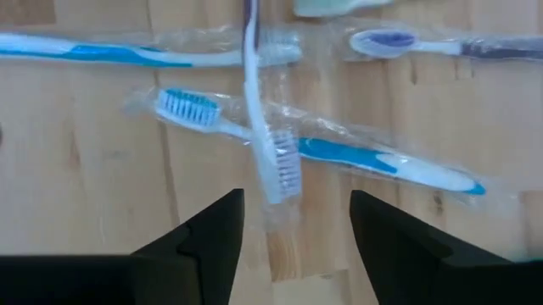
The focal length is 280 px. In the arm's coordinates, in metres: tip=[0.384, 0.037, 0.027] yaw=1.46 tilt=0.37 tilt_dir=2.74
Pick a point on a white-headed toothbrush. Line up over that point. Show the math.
White-headed toothbrush: at (271, 161)
Spot straight below the gripper: (284, 188)
Gap right in the image ≈ -0.008 m
Gap up in the image ≈ 0.014 m
Image right, in the arm's axes = (cos(yaw), sin(yaw)) = (cos(1.46), sin(1.46)) = (0.111, 0.994)
Image up, in the arm's axes = (-sin(yaw), cos(yaw)) = (-0.994, 0.111)
Move = gap right × image right + gap up × image up = -0.008 × (0.111, 0.994) + 0.014 × (-0.994, 0.111) = (-0.015, -0.006) m
Goal = tip + move = (0.384, 0.037) + (-0.015, -0.006) = (0.369, 0.031) m
Length of the move = √((-0.015)² + (-0.006)²) = 0.016 m
Already lined up (within 0.02 m)? 0.016 < 0.02, so yes
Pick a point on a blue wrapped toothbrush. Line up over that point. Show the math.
Blue wrapped toothbrush: at (340, 152)
Spot straight below the gripper: (284, 188)
Gap right in the image ≈ 0.029 m
Gap up in the image ≈ 0.018 m
Image right, in the arm's axes = (cos(yaw), sin(yaw)) = (cos(1.46), sin(1.46)) = (0.111, 0.994)
Image up, in the arm's axes = (-sin(yaw), cos(yaw)) = (-0.994, 0.111)
Move = gap right × image right + gap up × image up = 0.029 × (0.111, 0.994) + 0.018 × (-0.994, 0.111) = (-0.015, 0.031) m
Goal = tip + move = (0.384, 0.037) + (-0.015, 0.031) = (0.369, 0.068) m
Length of the move = √((-0.015)² + 0.031²) = 0.034 m
Already lined up (within 0.02 m)? 0.034 ≥ 0.02, so no
